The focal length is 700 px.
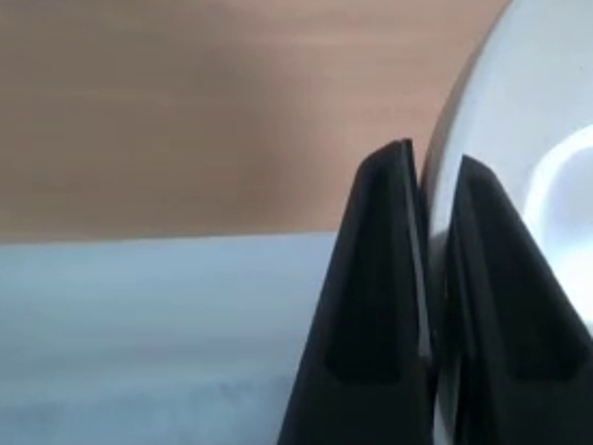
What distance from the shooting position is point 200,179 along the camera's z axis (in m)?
0.281

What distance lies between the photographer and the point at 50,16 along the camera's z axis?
29.1cm

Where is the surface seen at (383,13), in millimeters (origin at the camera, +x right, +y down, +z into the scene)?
(43, -102, 338)

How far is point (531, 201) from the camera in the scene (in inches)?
6.24

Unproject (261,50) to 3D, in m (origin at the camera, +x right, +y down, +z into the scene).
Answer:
(-0.015, -0.076, 0.311)

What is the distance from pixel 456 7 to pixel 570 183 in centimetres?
21.8

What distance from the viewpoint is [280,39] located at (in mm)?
316

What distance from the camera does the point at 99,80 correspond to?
285 millimetres

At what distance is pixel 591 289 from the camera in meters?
0.165

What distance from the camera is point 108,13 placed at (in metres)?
0.299

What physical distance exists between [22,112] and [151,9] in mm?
72

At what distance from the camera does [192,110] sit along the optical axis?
0.955ft

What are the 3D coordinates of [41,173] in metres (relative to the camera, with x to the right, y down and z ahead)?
(-0.091, -0.018, 0.266)

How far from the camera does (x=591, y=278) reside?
164 mm
